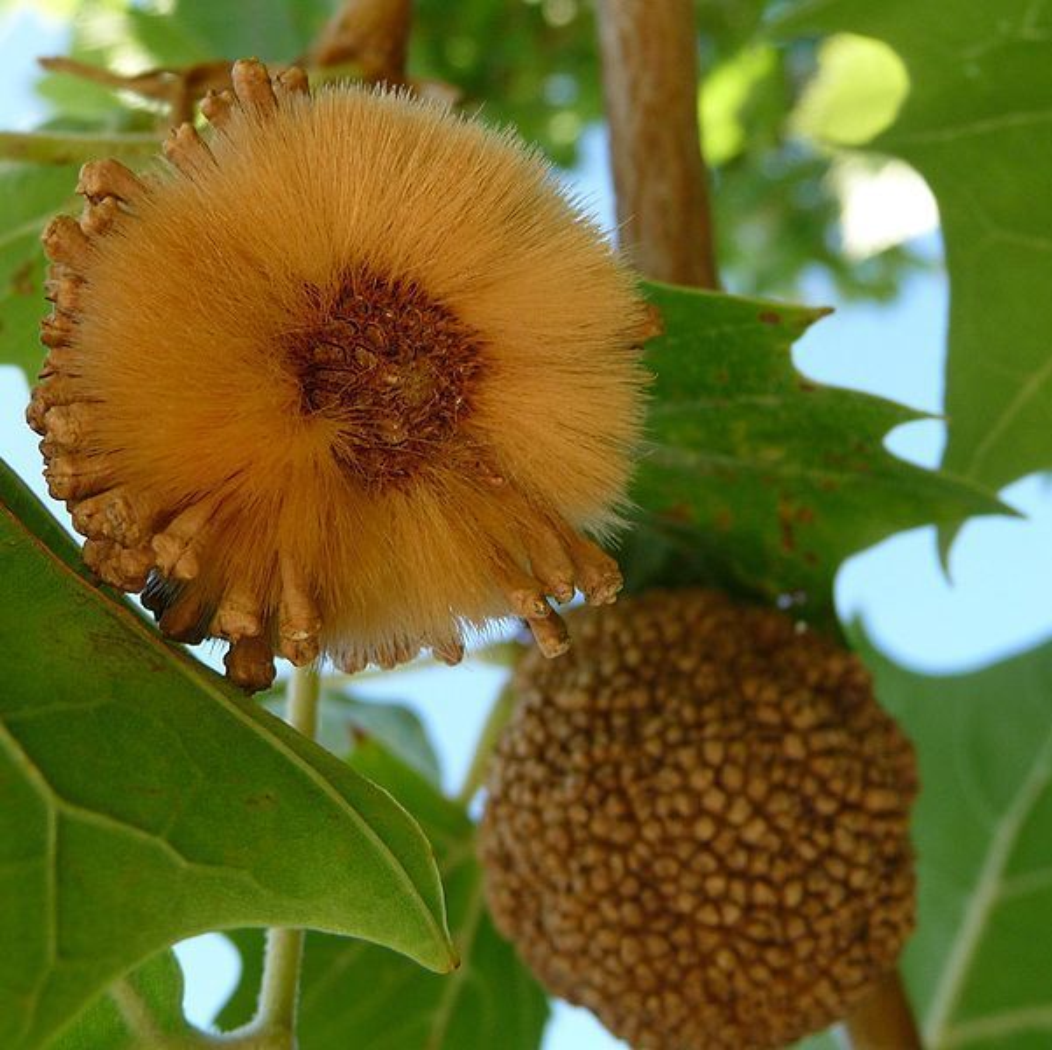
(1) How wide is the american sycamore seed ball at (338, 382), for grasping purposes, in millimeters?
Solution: 29 mm
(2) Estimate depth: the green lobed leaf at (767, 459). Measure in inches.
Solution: 5.6 in
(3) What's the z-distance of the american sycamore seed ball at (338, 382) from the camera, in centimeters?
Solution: 10.9 cm
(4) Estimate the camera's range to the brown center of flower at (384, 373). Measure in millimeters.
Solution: 108 mm
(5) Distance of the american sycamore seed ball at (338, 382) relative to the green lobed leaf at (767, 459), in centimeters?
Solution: 4.0 cm
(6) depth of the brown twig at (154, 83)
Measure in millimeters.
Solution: 135 mm
